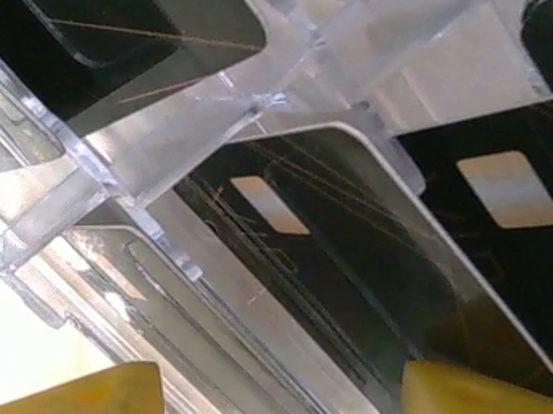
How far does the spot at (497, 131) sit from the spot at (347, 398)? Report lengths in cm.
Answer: 6
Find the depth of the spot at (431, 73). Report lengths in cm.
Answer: 7
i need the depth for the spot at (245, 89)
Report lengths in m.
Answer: 0.08
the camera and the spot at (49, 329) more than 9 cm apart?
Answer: yes
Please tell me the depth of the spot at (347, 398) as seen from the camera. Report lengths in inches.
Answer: 4
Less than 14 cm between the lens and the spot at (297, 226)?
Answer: yes
